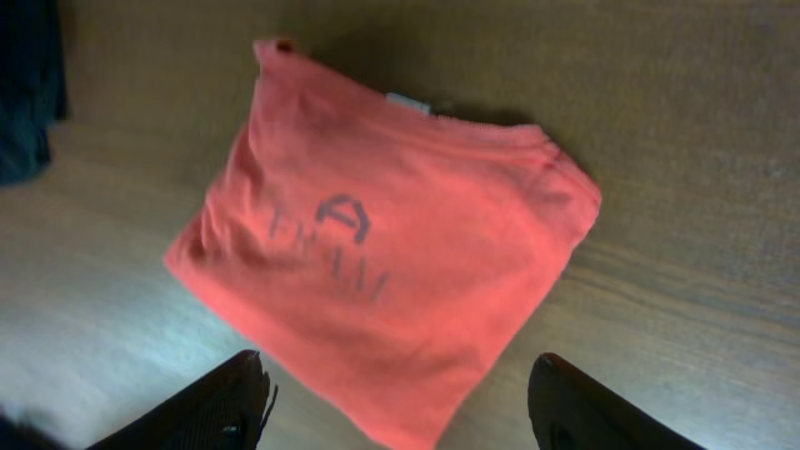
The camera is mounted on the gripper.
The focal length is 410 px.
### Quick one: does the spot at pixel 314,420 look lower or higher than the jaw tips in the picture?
Lower.

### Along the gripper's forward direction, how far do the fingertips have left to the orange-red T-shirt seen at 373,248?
6.5 inches.

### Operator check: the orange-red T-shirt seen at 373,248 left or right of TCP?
Left.

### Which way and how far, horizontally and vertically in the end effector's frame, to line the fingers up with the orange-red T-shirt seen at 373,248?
Left: 0.6 inches; down: 2.1 inches.

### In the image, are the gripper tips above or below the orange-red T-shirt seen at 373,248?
Below.

